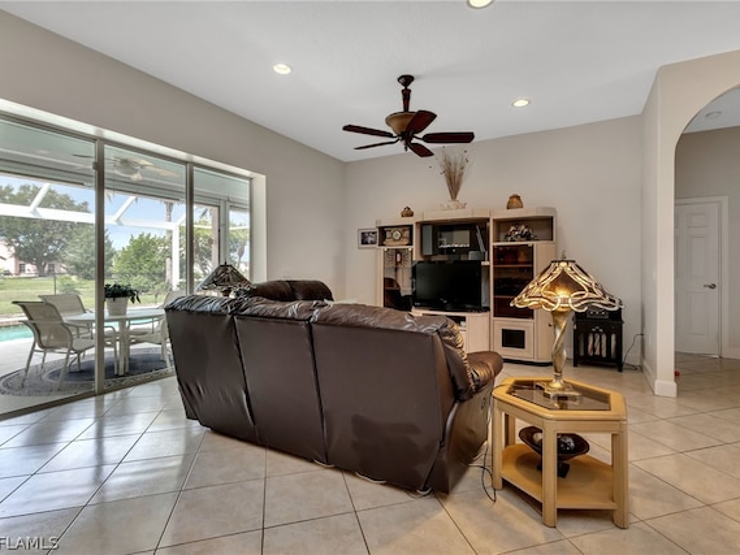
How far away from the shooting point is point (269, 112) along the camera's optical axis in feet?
15.0

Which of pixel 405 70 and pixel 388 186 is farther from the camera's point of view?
pixel 388 186

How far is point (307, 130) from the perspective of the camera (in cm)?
518

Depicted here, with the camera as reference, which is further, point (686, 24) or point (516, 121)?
point (516, 121)

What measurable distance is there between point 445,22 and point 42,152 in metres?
3.49

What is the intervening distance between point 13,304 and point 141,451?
1.81 m

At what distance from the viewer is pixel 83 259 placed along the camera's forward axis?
3.53 m

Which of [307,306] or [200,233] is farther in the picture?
[200,233]

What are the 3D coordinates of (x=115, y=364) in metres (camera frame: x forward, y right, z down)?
(3.85, -2.55, 0.87)

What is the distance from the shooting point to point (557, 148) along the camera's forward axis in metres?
4.94

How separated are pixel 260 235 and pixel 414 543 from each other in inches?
171

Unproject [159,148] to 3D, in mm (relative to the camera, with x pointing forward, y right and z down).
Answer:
(3963, -2176, -1333)

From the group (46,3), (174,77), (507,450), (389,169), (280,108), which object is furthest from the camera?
(389,169)

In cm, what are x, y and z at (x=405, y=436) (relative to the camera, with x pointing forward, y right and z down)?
(187, 18, 79)

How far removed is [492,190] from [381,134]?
8.46 ft

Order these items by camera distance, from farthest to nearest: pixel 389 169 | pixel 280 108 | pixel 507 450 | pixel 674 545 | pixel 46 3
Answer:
pixel 389 169
pixel 280 108
pixel 46 3
pixel 507 450
pixel 674 545

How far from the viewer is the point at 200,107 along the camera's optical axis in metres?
4.25

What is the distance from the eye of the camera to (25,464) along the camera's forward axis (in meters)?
2.33

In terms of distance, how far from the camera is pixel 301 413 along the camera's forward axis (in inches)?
87.4

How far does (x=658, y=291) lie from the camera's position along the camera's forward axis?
342cm

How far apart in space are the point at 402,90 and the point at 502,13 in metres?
1.18

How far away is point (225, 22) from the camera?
2.89 metres

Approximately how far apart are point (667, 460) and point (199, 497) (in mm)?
2703
